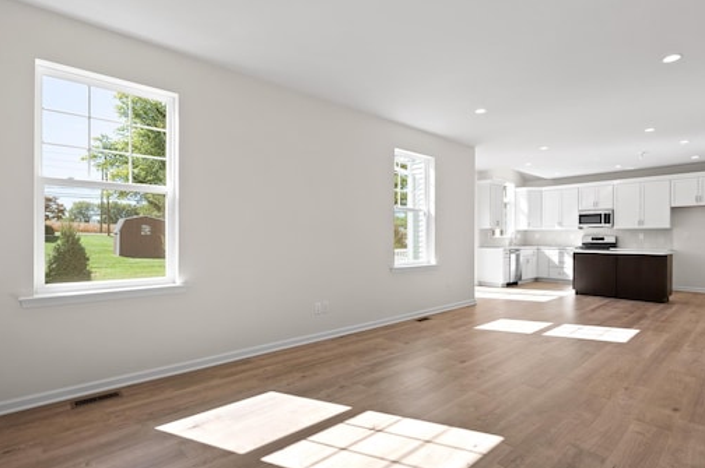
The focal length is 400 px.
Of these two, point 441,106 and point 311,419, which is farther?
point 441,106

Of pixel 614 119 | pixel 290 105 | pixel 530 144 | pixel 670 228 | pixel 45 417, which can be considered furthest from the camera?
pixel 670 228

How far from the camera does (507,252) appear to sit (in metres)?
9.00

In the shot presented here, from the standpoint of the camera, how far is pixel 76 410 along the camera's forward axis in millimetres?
2809

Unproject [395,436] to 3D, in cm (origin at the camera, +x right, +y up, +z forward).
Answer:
(25, -117, 230)

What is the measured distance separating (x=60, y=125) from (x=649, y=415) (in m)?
4.54

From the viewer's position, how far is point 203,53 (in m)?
3.58

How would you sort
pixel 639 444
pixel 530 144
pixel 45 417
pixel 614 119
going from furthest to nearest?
pixel 530 144, pixel 614 119, pixel 45 417, pixel 639 444

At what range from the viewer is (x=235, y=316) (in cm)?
388

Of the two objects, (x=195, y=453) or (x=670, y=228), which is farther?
(x=670, y=228)

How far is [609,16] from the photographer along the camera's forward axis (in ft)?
9.16

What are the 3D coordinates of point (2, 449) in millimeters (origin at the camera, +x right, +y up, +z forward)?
(-1903, -1176, 2308)

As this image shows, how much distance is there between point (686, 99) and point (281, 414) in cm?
531

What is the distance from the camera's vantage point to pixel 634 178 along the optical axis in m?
8.84

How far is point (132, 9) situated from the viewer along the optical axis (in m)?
2.92

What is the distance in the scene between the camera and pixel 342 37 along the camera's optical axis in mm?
3248

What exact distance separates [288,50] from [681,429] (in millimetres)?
3889

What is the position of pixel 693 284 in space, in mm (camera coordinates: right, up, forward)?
(7168, -1061, 8067)

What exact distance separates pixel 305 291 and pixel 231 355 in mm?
1011

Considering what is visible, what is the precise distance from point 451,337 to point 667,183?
674 centimetres

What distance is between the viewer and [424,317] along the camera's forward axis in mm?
5714

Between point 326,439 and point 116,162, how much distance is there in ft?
8.70

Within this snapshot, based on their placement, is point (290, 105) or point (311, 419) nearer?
point (311, 419)
